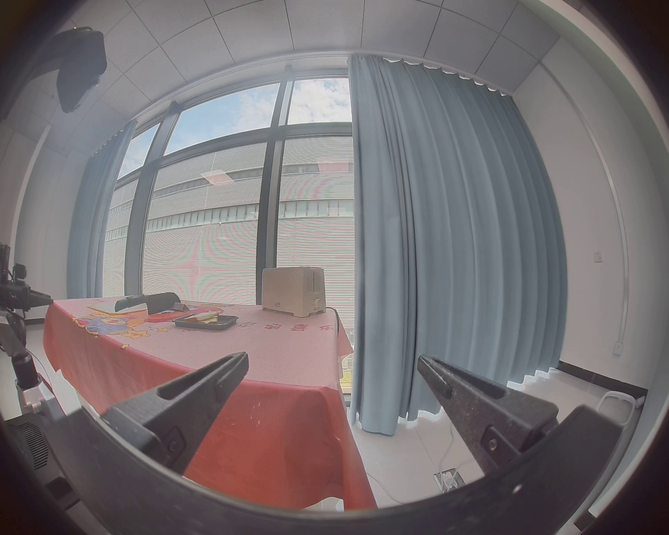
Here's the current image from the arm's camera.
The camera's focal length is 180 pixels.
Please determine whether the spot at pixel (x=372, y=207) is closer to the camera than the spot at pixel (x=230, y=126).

Yes

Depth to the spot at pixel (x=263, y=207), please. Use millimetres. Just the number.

1071

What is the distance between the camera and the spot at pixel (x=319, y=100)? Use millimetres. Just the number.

1171

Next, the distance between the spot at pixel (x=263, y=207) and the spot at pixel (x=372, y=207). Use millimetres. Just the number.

670

